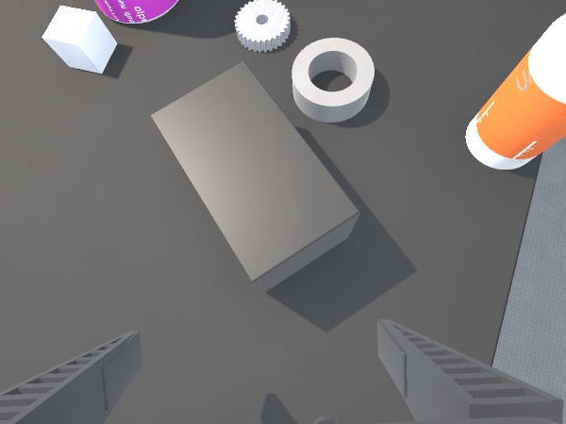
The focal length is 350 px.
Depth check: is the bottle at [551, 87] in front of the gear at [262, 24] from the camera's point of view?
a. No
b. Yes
b
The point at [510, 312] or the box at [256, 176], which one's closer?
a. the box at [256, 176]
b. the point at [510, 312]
a
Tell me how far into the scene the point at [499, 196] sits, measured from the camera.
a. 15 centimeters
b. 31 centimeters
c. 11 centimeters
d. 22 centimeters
d
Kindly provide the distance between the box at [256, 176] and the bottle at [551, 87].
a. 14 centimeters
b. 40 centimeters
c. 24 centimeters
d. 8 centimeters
a
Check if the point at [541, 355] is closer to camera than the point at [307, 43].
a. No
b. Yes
a
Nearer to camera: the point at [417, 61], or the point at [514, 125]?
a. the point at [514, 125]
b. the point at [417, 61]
a
